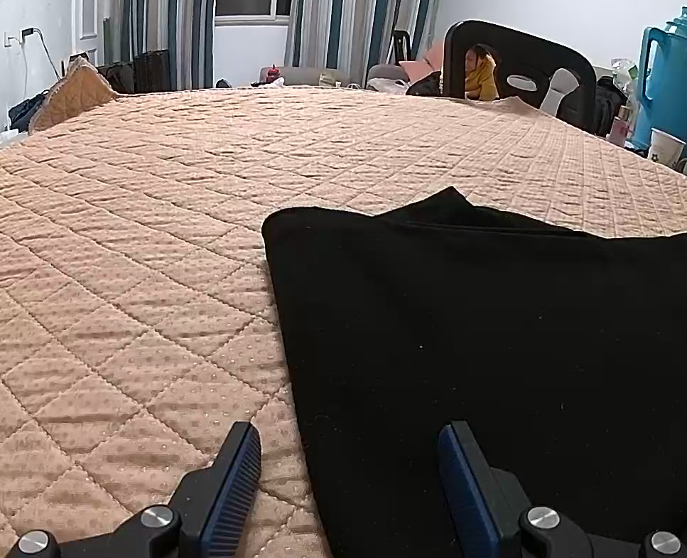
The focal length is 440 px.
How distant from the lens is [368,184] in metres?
0.308

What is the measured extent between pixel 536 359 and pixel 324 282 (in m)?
0.084

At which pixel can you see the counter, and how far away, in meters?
[69, 271], 0.187 meters

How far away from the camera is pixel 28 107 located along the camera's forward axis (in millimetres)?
1678

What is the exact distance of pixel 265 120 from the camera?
459 millimetres

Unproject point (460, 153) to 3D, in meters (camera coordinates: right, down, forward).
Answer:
(0.114, -0.125, 0.411)

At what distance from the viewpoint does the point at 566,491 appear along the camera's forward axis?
0.106 meters

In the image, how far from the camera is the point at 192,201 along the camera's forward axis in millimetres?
261

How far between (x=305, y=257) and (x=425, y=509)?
107mm

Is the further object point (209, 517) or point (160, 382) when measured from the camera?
point (160, 382)

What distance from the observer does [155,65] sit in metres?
3.326

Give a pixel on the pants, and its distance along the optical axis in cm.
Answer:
(531, 342), 15.4 cm

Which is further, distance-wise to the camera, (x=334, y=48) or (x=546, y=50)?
(x=334, y=48)

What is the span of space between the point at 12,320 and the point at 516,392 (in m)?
0.208

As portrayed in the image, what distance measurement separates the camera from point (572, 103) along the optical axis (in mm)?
826

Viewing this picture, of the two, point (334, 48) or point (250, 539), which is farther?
point (334, 48)

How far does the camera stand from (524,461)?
11.4 centimetres

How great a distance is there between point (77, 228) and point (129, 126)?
26.2 centimetres

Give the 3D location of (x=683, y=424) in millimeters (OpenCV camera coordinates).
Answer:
(133, 53, 125)
